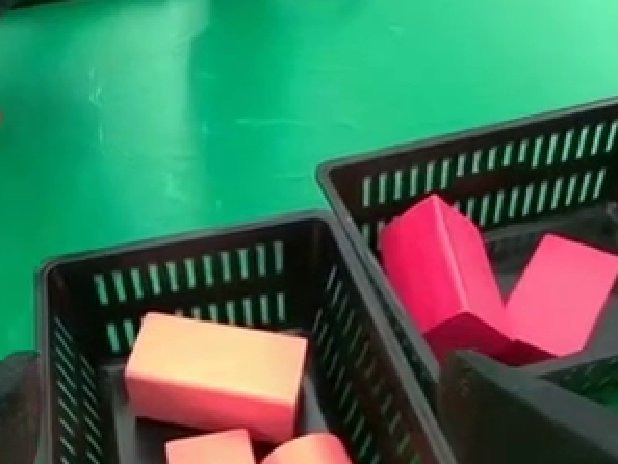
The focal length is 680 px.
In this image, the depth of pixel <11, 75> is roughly 426 millimetres.
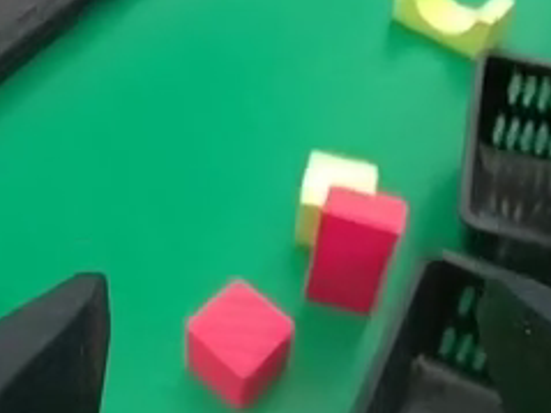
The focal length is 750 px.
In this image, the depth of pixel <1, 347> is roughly 78 millimetres.
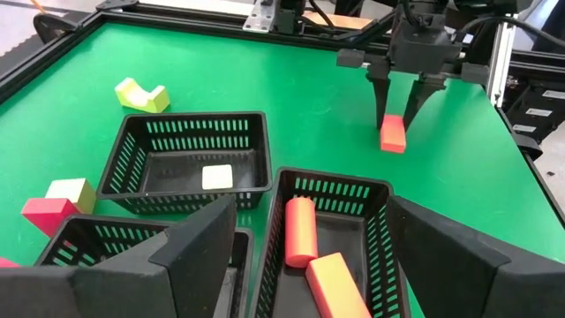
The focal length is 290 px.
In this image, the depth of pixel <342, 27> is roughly 575 millimetres.
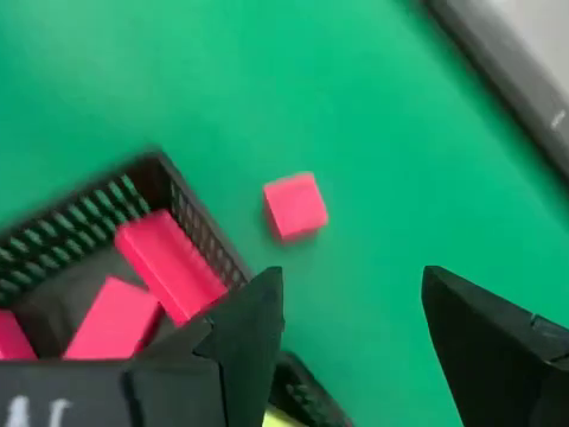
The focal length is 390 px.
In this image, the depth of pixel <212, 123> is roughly 258 millimetres.
